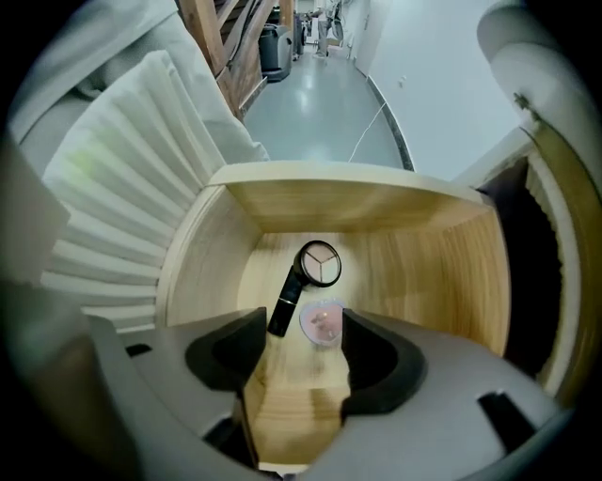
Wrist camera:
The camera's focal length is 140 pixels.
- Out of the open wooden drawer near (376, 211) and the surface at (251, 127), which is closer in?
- The open wooden drawer near (376, 211).
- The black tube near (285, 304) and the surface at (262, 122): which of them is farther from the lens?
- The surface at (262, 122).
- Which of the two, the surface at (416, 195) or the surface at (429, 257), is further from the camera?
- The surface at (429, 257).
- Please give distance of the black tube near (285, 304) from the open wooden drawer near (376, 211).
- 13.1cm.
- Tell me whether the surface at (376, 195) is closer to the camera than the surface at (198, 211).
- No.
